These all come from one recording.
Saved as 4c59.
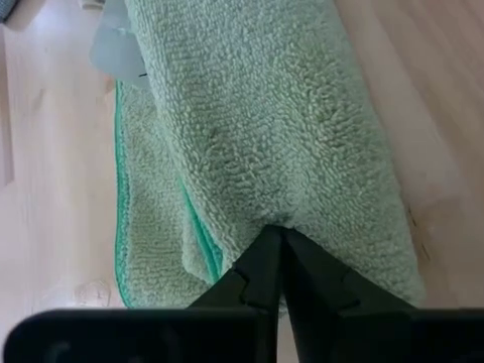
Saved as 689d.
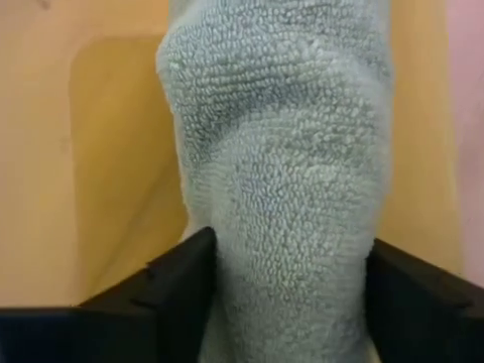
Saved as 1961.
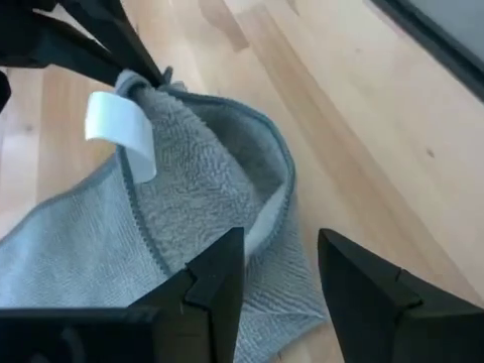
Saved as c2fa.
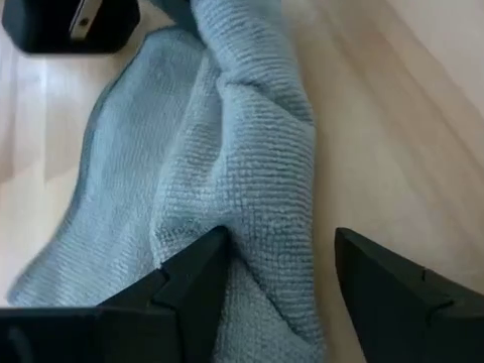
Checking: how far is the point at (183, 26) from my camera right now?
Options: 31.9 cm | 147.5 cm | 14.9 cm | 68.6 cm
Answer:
14.9 cm
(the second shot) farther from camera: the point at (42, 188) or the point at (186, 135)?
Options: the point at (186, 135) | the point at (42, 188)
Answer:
the point at (42, 188)
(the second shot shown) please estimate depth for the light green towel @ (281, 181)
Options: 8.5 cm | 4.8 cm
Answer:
8.5 cm
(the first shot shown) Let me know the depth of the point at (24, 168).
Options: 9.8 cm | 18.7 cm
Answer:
18.7 cm
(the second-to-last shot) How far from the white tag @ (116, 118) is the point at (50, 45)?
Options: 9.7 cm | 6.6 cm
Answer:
6.6 cm
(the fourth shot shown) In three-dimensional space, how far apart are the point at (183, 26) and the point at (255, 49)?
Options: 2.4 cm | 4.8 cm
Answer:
4.8 cm
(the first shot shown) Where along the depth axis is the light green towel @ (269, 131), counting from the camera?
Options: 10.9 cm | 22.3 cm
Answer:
10.9 cm
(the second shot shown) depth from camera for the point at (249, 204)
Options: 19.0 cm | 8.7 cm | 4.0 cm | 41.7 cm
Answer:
8.7 cm
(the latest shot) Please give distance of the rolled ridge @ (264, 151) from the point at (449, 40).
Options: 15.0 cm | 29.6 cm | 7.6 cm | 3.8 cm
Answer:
7.6 cm
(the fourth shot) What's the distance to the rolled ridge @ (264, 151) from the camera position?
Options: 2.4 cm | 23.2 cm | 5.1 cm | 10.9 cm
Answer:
10.9 cm
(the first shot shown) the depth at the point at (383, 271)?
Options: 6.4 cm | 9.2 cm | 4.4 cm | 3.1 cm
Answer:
9.2 cm
